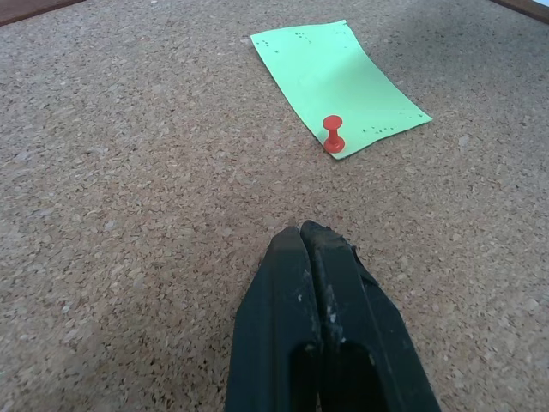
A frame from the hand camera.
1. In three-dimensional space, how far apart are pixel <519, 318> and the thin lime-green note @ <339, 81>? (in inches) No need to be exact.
Around 4 in
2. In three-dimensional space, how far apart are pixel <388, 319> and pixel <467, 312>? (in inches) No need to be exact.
Around 2 in
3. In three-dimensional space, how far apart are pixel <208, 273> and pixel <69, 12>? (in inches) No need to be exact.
Around 6 in
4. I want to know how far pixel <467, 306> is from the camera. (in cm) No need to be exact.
Around 10 cm
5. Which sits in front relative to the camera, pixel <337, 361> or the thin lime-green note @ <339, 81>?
Pixel <337, 361>
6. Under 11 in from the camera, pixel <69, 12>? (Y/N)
Y
